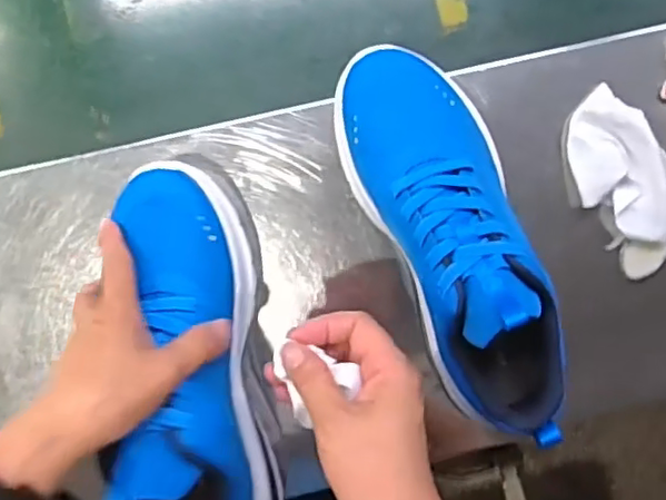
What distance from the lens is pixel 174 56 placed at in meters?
0.504

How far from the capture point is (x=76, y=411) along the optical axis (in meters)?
0.335

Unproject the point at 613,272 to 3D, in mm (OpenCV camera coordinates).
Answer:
(207, 15, 482)

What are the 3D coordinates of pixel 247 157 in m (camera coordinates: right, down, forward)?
(-0.057, -0.065, 0.475)

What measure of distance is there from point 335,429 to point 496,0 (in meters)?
0.336

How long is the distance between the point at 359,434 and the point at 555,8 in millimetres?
341

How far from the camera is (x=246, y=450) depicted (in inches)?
17.18

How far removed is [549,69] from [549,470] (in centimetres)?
90.5

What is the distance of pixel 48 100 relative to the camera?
502 millimetres

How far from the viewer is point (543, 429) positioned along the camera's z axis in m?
0.376

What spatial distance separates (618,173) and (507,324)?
0.182 m

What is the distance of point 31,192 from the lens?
0.479 meters

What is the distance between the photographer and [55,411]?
0.334m

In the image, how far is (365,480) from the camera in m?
0.333

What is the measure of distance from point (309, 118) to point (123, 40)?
0.150 metres

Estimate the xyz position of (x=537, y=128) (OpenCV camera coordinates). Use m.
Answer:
(0.147, -0.087, 0.467)

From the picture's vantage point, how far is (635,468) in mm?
1175

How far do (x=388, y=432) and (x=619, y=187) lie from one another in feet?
0.842

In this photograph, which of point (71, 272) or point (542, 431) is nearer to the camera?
point (542, 431)
